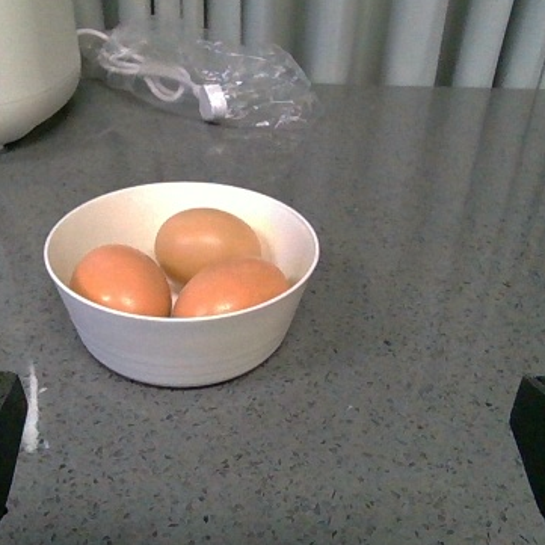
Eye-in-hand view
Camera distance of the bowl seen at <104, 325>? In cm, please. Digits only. 22.7
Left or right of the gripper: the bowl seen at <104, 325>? left
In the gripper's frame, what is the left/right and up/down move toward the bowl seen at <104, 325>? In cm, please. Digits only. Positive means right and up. [-4.8, -6.6]
